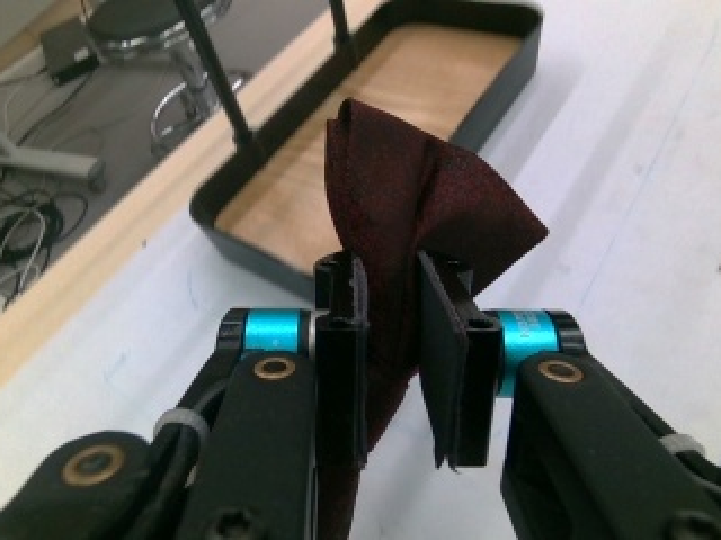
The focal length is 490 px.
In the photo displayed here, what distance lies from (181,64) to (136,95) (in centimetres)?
56.4

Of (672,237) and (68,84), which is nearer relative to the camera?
(672,237)

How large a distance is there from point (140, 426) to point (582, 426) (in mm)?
187

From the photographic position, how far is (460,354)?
0.253 ft

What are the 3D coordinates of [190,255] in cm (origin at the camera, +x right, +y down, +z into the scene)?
(-8.9, -0.8, 24.9)

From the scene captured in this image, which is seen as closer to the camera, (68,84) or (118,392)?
(118,392)

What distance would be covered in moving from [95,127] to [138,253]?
5.304ft

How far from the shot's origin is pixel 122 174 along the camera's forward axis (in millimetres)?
1409

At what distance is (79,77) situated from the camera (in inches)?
71.97

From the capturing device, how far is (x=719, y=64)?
0.26m

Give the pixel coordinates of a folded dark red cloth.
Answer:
[426,208]

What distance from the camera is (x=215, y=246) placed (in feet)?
0.77

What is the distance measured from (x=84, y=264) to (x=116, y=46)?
84.1 centimetres

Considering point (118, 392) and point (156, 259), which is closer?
point (118, 392)

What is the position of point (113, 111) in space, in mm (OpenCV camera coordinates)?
(-849, -547, 1628)

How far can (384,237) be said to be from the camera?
0.11m

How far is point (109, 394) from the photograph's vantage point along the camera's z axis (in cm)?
20.9

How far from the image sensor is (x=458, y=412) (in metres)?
0.08
